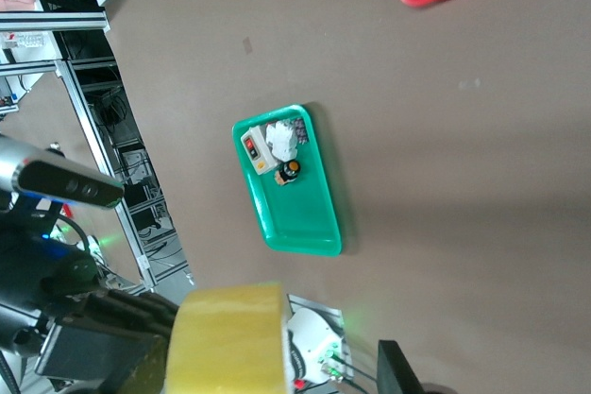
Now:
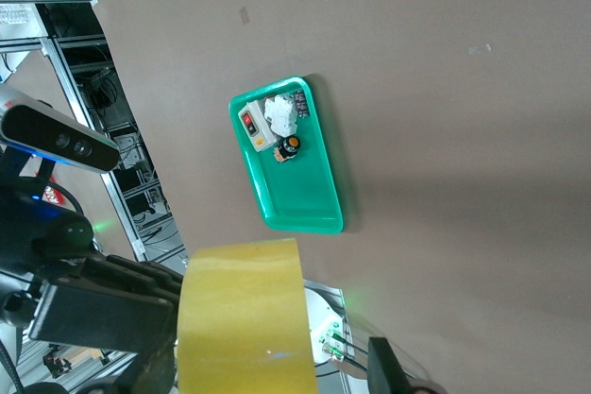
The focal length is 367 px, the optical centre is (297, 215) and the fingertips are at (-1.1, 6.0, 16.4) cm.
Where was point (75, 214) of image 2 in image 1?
[81, 253]
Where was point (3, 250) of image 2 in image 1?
[14, 289]
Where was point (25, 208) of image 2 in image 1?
[35, 248]
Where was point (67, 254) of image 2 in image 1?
[72, 290]
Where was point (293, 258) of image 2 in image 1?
[275, 303]
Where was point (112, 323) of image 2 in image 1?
[110, 359]
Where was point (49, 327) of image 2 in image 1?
[53, 364]
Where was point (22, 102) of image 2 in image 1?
[37, 157]
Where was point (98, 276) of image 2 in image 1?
[100, 312]
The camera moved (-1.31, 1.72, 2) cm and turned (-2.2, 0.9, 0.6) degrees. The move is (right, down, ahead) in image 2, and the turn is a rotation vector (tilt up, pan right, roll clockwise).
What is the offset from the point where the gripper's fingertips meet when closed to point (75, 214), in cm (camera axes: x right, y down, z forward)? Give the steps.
Match in image 1: (81, 253)
Lens distortion: small
Corrected for the turn = (81, 253) rotated by (2.2, -0.9, -0.6) degrees = (74, 241)
Parallax in y = 241 − 214 = 27 px
Pixels from centre = 241 − 215 = 26 px
Depth = (focal length × move down − pixels from centre × move ahead) ÷ parallax = (367 × 1.72 − 26 × 2) ÷ 27 = (631.24 − 52) ÷ 27 = 579.24 ÷ 27 = 21.5 cm
Right of the camera ≈ -13.3 cm
Down from the camera ≈ 0.0 cm
Offset = (right, down, depth) − fingertips = (-13.3, 0.0, 21.5) − (-1.1, 6.0, 16.4) = (-12.2, -6.0, 5.1) cm
Is that point where the fingertips would close? no
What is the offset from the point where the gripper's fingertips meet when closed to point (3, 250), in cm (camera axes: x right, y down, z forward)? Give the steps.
Match in image 1: (14, 289)
Lens distortion: small
Corrected for the turn = (14, 289) rotated by (2.2, -0.9, -0.6) degrees = (8, 278)
Parallax in y = 278 − 250 = 28 px
Pixels from centre = 278 − 215 = 63 px
Depth = (focal length × move down − pixels from centre × move ahead) ÷ parallax = (367 × 1.72 − 63 × 2) ÷ 28 = (631.24 − 126) ÷ 28 = 505.24 ÷ 28 = 18.0 cm
Right of the camera ≈ -14.7 cm
Down from the camera ≈ 1.8 cm
Offset = (right, down, depth) − fingertips = (-14.7, 1.8, 18.0) − (-1.1, 6.0, 16.4) = (-13.6, -4.2, 1.6) cm
Is that point where the fingertips would close? no
